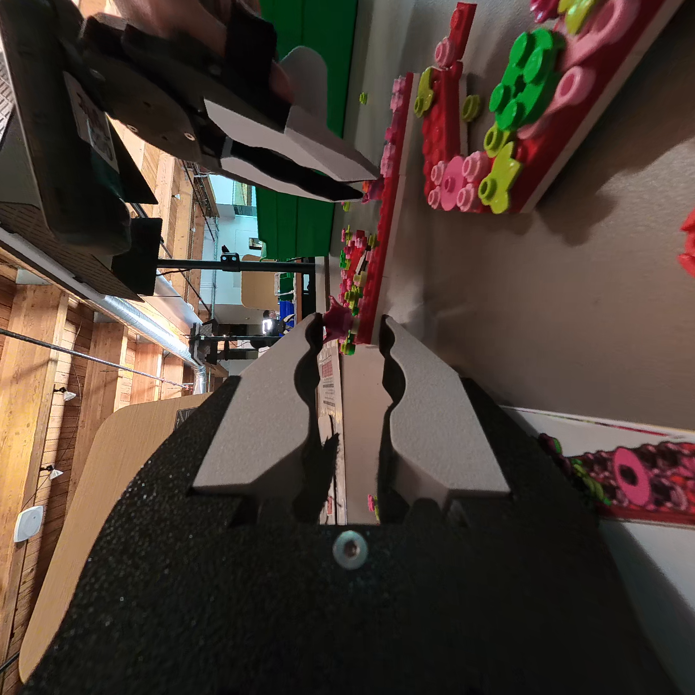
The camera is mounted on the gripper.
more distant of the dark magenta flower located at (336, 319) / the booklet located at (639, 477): the dark magenta flower
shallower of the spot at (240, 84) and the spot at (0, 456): the spot at (240, 84)
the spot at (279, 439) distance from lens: 73mm
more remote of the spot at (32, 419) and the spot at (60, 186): the spot at (32, 419)
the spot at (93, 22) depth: 129mm
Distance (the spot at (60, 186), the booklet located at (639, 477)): 236mm
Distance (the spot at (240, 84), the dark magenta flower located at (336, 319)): 121mm
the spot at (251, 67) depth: 148mm
